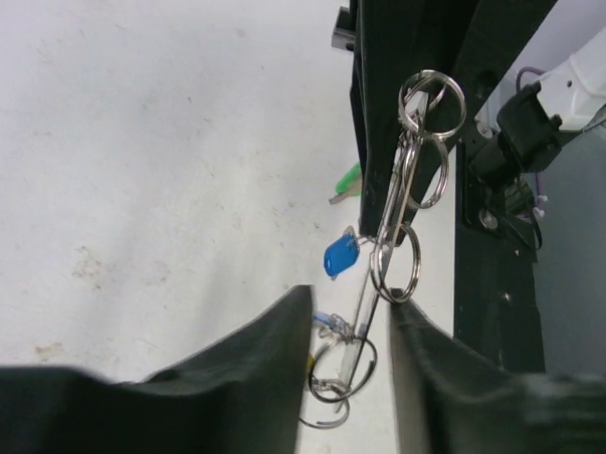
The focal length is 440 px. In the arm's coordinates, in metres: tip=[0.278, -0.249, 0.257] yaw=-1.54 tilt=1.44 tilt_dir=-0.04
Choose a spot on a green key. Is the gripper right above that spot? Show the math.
Green key: at (348, 181)
Where the gripper would land: (214, 410)
Gap right in the picture ≈ 0.099 m
Gap up in the picture ≈ 0.254 m
Picture right, in the arm's axes = (cos(yaw), sin(yaw)) = (cos(-1.54), sin(-1.54)) = (0.031, -1.000)
Picture up, in the arm's axes = (-sin(yaw), cos(yaw)) = (1.000, 0.031)
Move = gap right · picture right + gap up · picture up = 0.099 · (0.031, -1.000) + 0.254 · (1.000, 0.031) = (0.257, -0.091) m
Target = tip + move = (0.278, -0.249) + (0.257, -0.091) = (0.535, -0.340) m
Length of the move = √(0.257² + (-0.091)²) = 0.273 m
Lined up (within 0.02 m)? 0.273 ≥ 0.02, so no
